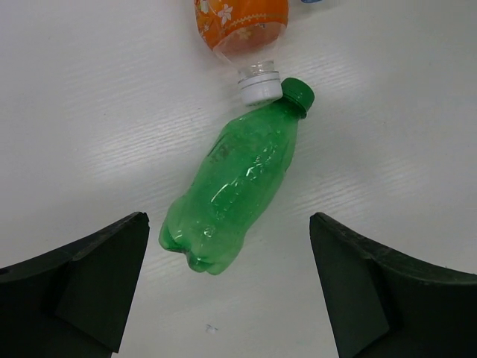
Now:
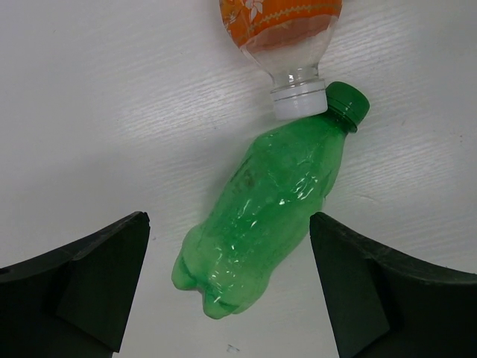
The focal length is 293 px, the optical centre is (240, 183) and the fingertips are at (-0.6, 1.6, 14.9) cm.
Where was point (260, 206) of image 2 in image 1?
[233, 173]
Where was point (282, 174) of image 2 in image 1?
[250, 146]
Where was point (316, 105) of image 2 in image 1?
[274, 90]
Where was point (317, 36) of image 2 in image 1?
[271, 44]
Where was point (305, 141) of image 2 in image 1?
[267, 120]
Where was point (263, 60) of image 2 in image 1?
[231, 58]
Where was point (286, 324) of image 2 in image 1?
[259, 300]
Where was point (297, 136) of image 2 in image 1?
[261, 118]
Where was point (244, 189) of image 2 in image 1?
[220, 158]
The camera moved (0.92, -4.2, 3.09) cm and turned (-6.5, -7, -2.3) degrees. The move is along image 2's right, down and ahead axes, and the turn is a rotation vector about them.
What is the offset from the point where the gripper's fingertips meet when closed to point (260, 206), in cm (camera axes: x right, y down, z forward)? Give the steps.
Match in image 1: (233, 173)
Lens distortion: small
With the camera's turn undone = (233, 173) rotated by (6.5, 7, 2.3) degrees = (270, 140)
Shift in y = 140 - 206 = -66 px
Pixels from centre = 140 - 183 = -43 px
Depth = (focal length * move down - pixels from centre * move ahead) / shift = (293 * (-4.2) - (-43) * 3.09) / (-66) = (-1230.6 - (-132.87)) / (-66) = -1097.73 / (-66) = 16.6 cm
Right of the camera = (x - centre x) * depth / focal length = (260 - 240) * 16.6 / 293 = 1.1 cm
Down from the camera = (y - centre y) * depth / focal length = (206 - 183) * 16.6 / 293 = 1.3 cm
Offset = (right, down, depth) - fingertips = (1.1, 1.3, 16.6) - (-0.6, 1.6, 14.9) = (1.7, -0.3, 1.7) cm
Between the fingers? maybe
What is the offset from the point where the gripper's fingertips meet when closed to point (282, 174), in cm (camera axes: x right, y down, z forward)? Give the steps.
Match in image 1: (250, 146)
Lens distortion: small
With the camera's turn undone = (250, 146) rotated by (6.5, 7, 2.3) degrees = (289, 112)
Shift in y = 112 - 174 = -62 px
Pixels from centre = 112 - 183 = -71 px
Depth = (focal length * move down - pixels from centre * move ahead) / shift = (293 * (-4.2) - (-71) * 3.09) / (-62) = (-1230.6 - (-219.39)) / (-62) = -1011.21 / (-62) = 16.3 cm
Right of the camera = (x - centre x) * depth / focal length = (282 - 240) * 16.3 / 293 = 2.3 cm
Down from the camera = (y - centre y) * depth / focal length = (174 - 183) * 16.3 / 293 = -0.5 cm
Offset = (right, down, depth) - fingertips = (2.3, -0.5, 16.3) - (-0.6, 1.6, 14.9) = (2.9, -2.1, 1.4) cm
Between the fingers? no
